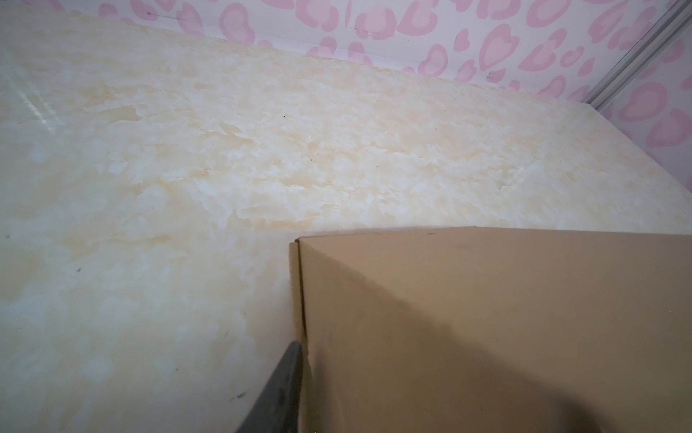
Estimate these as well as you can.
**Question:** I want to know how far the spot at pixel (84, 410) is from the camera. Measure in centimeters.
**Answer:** Approximately 13.4 centimeters.

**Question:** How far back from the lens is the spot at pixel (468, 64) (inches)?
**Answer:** Depth: 19.6 inches.

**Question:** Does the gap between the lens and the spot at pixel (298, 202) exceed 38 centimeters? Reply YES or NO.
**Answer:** NO

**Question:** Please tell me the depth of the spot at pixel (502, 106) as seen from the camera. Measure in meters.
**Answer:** That's 0.457 meters.

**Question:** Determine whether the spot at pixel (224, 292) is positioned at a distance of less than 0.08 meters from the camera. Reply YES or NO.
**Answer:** NO

